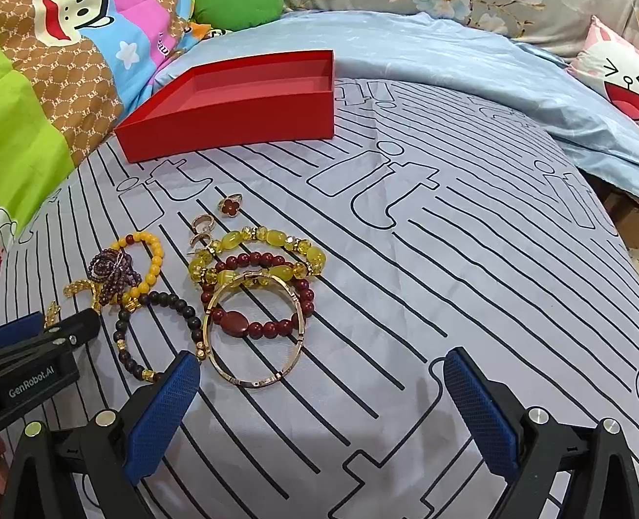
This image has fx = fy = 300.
Does the empty red box at [232, 122] appear closer to the camera than the surface at [494, 435] in this picture? Answer yes or no. No.
The surface at [225, 277] or the blue sheet at [466, 69], farther from camera? The blue sheet at [466, 69].
Need depth of the surface at [535, 93] from the camera. (Unit: m) About 0.366 metres.
Going by depth from the camera, is the surface at [261, 91] the nearer one relative to the surface at [142, 448]? Answer yes or no. No.
